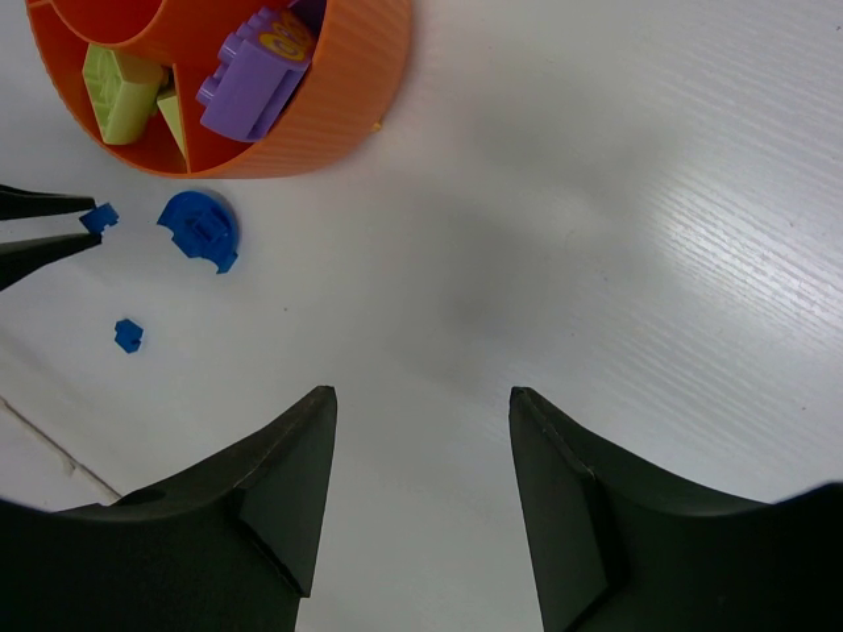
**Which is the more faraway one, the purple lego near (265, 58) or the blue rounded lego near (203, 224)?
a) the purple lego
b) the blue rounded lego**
b

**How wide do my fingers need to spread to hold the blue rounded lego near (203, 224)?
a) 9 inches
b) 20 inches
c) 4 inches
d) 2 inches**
d

